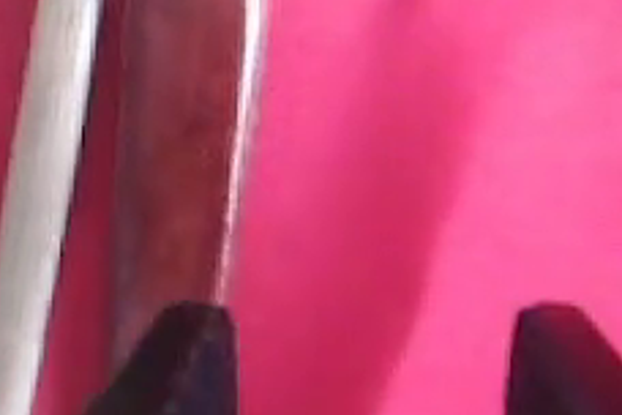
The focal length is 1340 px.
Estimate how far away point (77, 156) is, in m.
0.147
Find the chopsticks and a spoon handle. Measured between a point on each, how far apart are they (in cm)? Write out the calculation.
Chopsticks: pixel (58, 55), depth ≈ 14.4 cm
Spoon handle: pixel (186, 110), depth ≈ 14.4 cm
Difference across the image ≈ 1.5 cm
Depth difference = 14.4 − 14.4 = 0.0 cm
Straight-line distance = √(difference across the image² + depth difference²) = √(1.5² + 0.0²) = 1.5 cm
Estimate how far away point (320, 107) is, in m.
0.151
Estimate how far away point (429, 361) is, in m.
0.156
